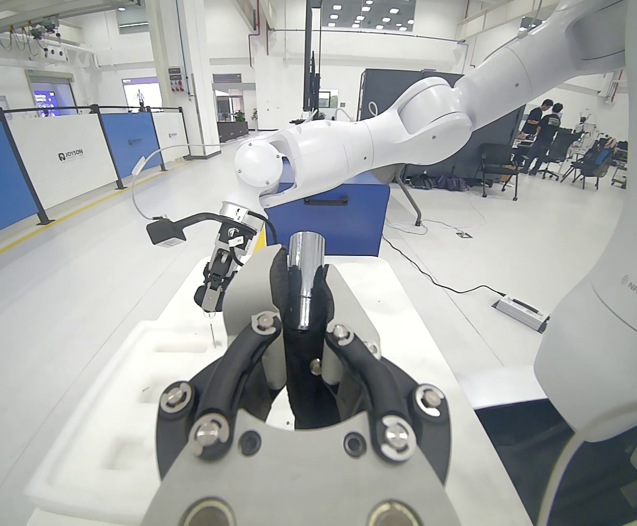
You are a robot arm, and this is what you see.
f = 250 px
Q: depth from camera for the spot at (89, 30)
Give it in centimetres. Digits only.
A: 447.3
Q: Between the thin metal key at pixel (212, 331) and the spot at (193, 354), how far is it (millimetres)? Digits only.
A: 55
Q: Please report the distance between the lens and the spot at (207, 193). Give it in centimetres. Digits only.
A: 349.9
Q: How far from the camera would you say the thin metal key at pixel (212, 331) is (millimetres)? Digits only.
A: 458
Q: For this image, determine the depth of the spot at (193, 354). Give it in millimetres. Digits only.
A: 414
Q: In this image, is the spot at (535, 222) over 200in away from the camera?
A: Nope
